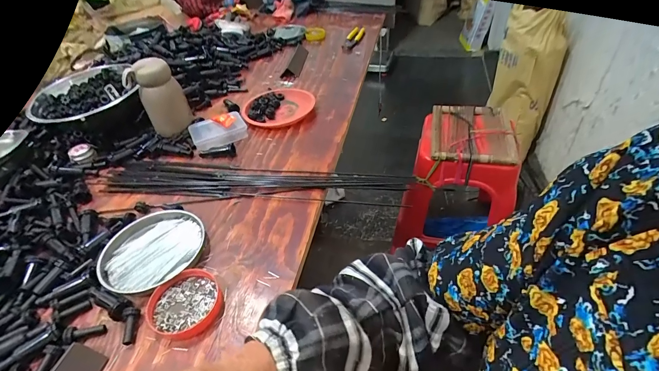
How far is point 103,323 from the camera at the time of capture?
1.289ft

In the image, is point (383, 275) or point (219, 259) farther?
point (219, 259)

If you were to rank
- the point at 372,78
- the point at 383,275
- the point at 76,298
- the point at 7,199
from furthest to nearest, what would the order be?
the point at 372,78, the point at 7,199, the point at 76,298, the point at 383,275

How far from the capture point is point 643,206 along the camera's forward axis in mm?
167

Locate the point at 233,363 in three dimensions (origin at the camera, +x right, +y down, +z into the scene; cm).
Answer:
(-6.0, 11.2, 20.9)

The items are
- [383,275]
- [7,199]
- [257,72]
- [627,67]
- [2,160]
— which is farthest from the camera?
[627,67]

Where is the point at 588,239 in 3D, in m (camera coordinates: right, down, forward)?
(0.142, 0.030, 0.181)

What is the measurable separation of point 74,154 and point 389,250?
3.633 feet

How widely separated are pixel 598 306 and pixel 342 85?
712 mm

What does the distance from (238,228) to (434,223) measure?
109.0 cm

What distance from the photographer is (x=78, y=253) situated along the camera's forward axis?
0.460 m

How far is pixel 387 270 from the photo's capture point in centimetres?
30.8

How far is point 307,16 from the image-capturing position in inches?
46.92

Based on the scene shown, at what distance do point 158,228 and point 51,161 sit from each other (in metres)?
0.307

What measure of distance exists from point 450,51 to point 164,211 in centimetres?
228.4

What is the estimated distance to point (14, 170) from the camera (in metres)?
0.587

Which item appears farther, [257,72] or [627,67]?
[627,67]

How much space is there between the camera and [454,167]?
3.261ft

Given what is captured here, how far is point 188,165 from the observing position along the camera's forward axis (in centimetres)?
60.3

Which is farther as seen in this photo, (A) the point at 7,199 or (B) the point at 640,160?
(A) the point at 7,199

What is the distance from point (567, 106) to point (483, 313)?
150.7 centimetres

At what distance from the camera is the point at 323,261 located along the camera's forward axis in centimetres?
133.1

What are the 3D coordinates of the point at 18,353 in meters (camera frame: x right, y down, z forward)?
(-0.338, 0.182, 0.360)
